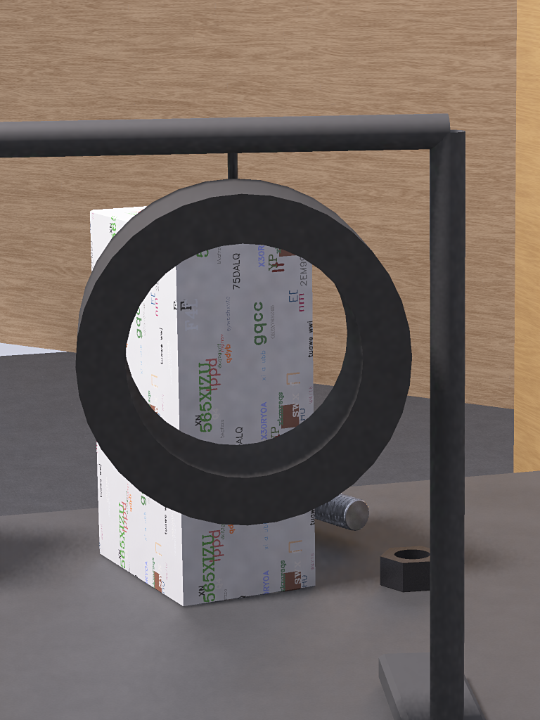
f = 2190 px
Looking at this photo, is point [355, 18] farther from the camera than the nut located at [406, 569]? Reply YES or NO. YES.
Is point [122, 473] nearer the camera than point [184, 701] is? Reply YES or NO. YES.
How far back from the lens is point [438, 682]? 76.9 centimetres.
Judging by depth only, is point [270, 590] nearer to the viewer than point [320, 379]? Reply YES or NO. YES.
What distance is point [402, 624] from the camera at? 92.9 centimetres.
